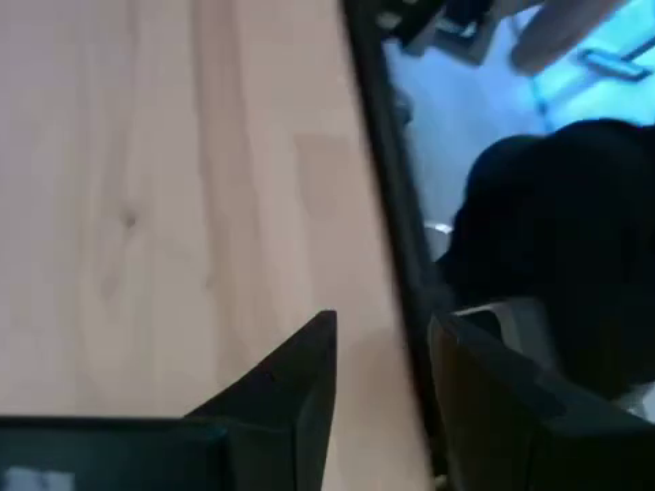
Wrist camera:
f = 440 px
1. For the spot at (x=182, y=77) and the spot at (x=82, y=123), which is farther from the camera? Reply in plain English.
Probably the spot at (x=182, y=77).
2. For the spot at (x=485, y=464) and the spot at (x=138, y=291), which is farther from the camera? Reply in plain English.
Probably the spot at (x=138, y=291).
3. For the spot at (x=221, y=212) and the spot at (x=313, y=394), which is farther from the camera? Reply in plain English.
Probably the spot at (x=221, y=212).
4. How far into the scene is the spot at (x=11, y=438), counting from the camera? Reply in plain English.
Looks like 4 cm.
